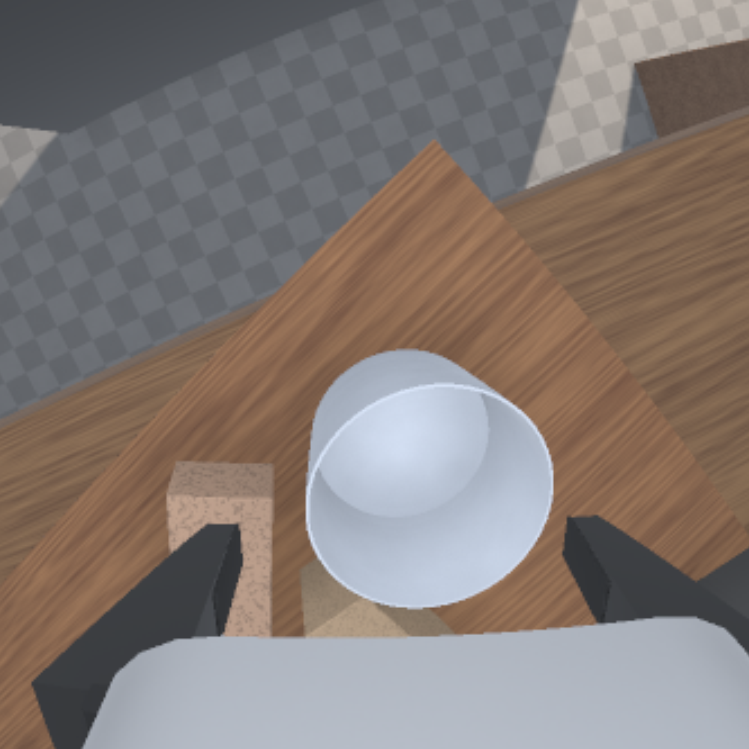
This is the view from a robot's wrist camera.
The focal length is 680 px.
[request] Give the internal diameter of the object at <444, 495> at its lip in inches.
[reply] 4
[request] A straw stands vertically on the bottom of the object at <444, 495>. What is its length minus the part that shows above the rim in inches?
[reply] 3
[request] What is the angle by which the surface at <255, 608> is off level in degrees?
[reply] 0
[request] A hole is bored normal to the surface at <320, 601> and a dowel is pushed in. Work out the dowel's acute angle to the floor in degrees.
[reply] 0
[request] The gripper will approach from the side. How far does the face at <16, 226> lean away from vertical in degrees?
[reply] 90
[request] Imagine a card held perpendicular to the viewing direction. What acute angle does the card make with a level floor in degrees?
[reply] 19
